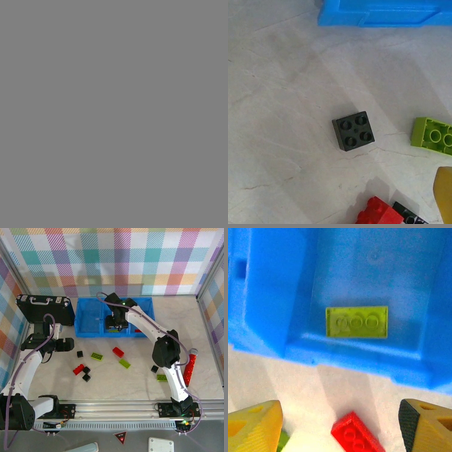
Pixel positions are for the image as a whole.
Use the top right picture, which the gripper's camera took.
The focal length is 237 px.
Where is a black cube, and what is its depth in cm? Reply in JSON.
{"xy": [353, 131], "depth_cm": 22.7}
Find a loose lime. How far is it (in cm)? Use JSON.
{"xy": [444, 138], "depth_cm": 25.1}
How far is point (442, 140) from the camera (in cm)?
24.1
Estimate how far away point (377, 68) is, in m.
0.260
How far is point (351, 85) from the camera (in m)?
0.252
